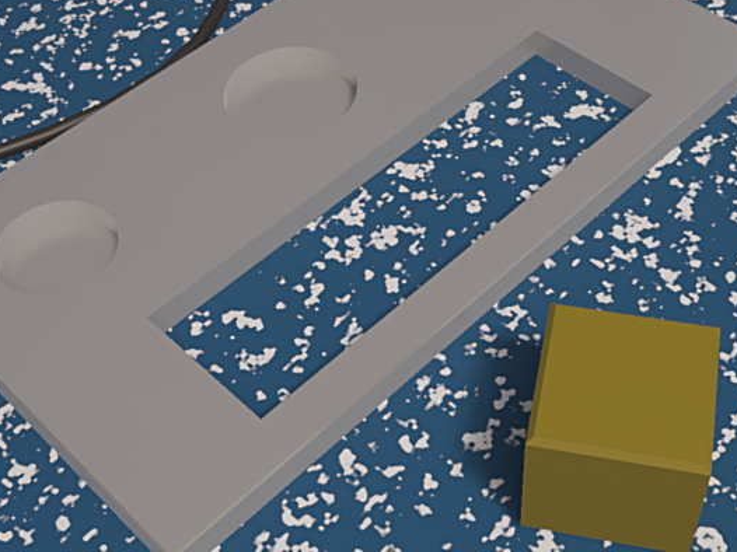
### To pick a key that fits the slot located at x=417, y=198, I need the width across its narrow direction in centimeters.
3.8 cm

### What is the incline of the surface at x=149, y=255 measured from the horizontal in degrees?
0 degrees

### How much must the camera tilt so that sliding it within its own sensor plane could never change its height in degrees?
39 degrees

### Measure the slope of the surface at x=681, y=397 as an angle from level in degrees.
0 degrees

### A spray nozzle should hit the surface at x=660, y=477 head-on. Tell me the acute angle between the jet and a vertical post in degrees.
90 degrees

